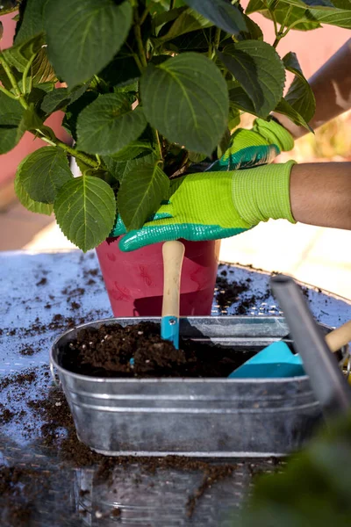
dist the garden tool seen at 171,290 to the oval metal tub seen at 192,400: 18cm
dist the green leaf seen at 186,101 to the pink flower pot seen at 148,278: 35cm
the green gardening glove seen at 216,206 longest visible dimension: 25cm
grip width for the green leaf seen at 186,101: 10cm
